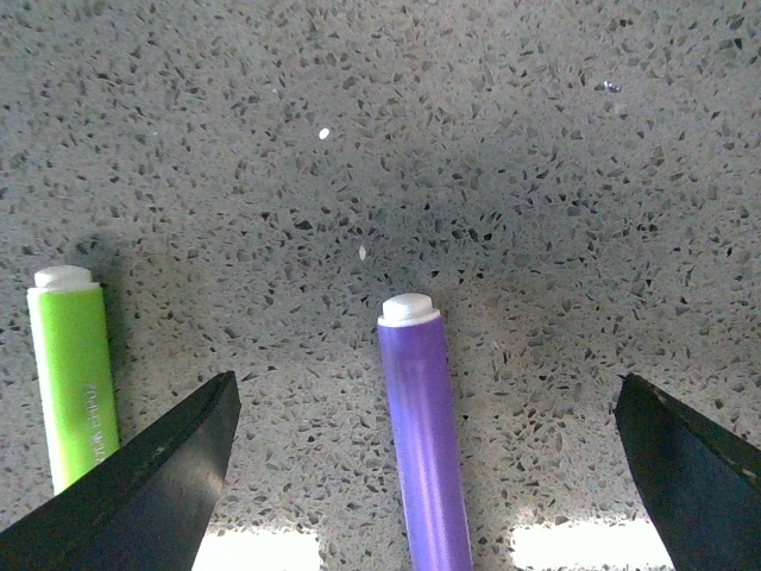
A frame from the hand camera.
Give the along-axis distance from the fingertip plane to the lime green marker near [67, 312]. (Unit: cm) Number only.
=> 1.7
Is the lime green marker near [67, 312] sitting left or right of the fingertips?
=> left
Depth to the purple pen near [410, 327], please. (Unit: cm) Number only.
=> 10.9
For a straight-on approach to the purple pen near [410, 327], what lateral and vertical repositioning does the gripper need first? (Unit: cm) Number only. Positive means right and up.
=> -0.2, 0.8
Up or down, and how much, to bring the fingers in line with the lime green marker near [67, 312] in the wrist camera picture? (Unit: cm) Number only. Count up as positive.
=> 0.9
